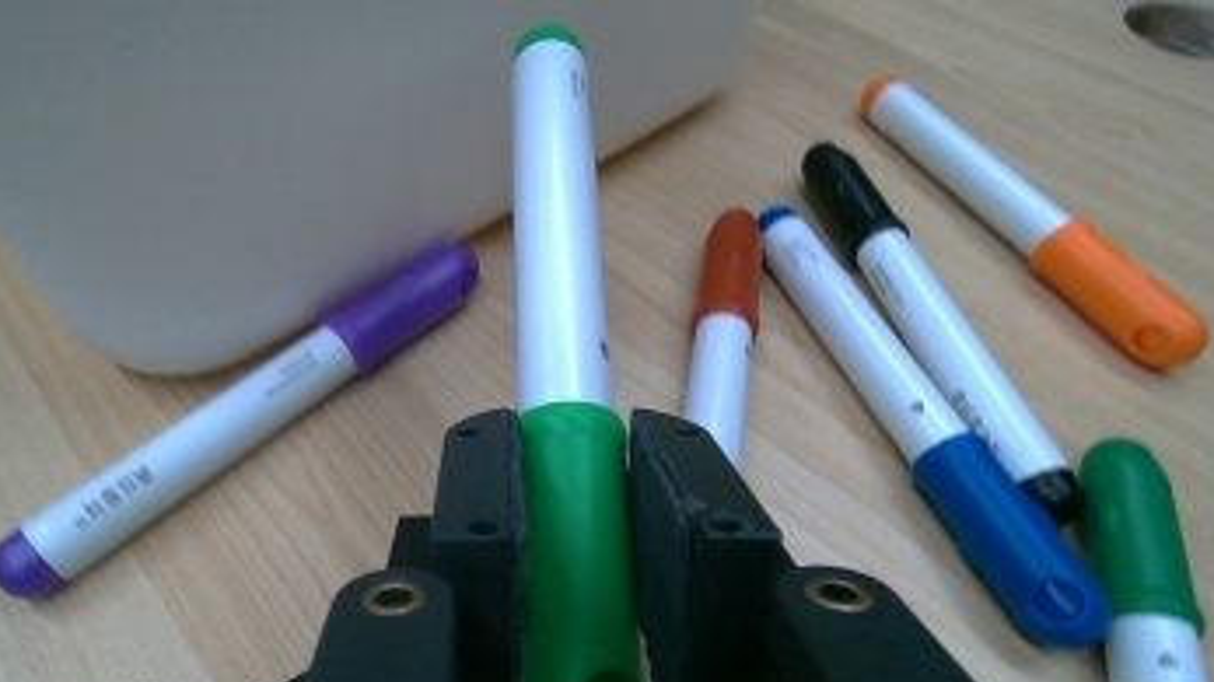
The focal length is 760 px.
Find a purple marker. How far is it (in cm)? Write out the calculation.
Pixel: (127, 498)
Edges: (2, 583), (473, 255)
Span in the image = √((473 − 2)² + (583 − 255)²) = 574 px
Real span ≈ 13.2 cm
Distance = focal length × real span ÷ span in the image = 760 × 13.2 ÷ 574 = 17.5 cm
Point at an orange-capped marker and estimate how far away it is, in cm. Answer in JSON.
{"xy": [1100, 281], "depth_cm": 20.6}
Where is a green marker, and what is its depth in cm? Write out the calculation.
Pixel: (1131, 526)
Edges: (1105, 582), (1187, 567)
Span in the image = √((1187 − 1105)² + (582 − 567)²) = 83 px
Real span ≈ 1.6 cm
Distance = focal length × real span ÷ span in the image = 760 × 1.6 ÷ 83 = 14.7 cm
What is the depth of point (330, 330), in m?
0.19
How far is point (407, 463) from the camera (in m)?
0.18
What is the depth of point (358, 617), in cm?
6.6
